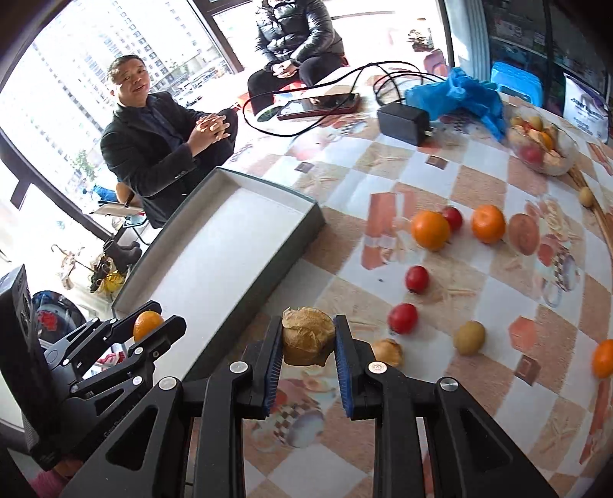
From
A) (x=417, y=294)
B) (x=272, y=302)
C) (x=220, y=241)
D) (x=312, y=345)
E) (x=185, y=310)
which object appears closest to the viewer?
(x=312, y=345)

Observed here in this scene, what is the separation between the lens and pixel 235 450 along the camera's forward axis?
0.140 ft

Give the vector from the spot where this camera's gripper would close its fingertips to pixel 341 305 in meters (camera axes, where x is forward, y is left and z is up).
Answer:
(0.075, -0.028, -0.002)

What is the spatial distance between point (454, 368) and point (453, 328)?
0.03m

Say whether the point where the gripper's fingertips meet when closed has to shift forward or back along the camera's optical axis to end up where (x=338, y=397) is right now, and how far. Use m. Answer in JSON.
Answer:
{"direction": "forward", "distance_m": 0.039}

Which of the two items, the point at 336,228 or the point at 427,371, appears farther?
the point at 336,228

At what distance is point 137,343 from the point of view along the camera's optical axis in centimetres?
12.7

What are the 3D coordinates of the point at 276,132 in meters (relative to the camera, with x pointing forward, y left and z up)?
(0.387, 0.059, 0.240)

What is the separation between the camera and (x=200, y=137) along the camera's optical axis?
661 millimetres

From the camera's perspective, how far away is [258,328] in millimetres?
221

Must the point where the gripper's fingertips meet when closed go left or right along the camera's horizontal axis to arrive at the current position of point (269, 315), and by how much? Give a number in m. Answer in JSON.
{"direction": "left", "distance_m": 0.039}

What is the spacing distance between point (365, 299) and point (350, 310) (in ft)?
0.05

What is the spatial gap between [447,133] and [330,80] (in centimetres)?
35.2

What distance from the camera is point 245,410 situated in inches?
2.49

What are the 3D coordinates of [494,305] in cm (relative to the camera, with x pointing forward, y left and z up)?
(15.3, -15.8, -3.7)

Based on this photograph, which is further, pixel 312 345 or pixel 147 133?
pixel 147 133

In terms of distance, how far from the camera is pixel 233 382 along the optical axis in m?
0.07

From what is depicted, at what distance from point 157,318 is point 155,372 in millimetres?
140

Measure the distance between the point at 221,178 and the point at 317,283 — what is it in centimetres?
23.3

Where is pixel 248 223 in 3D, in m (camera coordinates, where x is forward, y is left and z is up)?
(0.290, 0.076, 0.049)

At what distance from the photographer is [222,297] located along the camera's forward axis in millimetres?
250

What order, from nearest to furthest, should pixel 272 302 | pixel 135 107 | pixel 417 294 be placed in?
pixel 417 294 → pixel 272 302 → pixel 135 107

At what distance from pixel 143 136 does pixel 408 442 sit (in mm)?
1017

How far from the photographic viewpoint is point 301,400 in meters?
0.17

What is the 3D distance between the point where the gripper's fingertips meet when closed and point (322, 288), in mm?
90

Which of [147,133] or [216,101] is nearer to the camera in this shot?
[147,133]

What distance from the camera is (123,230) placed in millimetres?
1362
